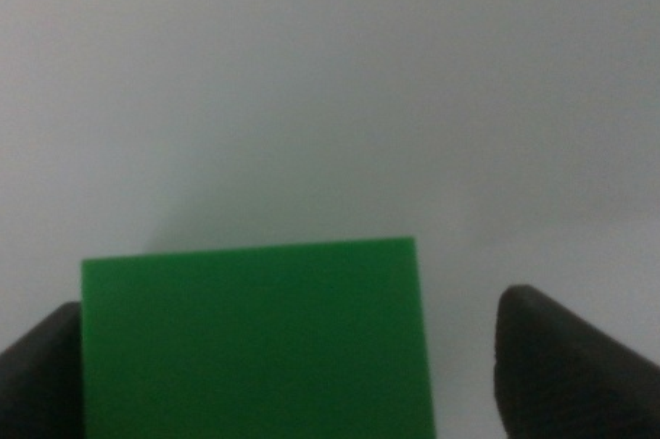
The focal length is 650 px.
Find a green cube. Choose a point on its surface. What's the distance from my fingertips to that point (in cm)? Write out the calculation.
Where the fingertips would meet: pixel (311, 339), depth ≈ 11.9 cm
Green cube: pixel (253, 344), depth ≈ 10.8 cm
Forward = object depth - fingertip depth = 10.8 - 11.9 = -1.1 cm
Right of the fingertips ≈ -1.0 cm
Down from the fingertips ≈ -0.2 cm
Distance = √(forward² + right² + down²) = √((-1.1)² + (-1.0)² + (-0.2)²) = 1.5 cm
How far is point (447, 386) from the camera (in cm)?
16.1
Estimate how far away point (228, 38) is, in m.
0.17
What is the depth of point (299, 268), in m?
0.11
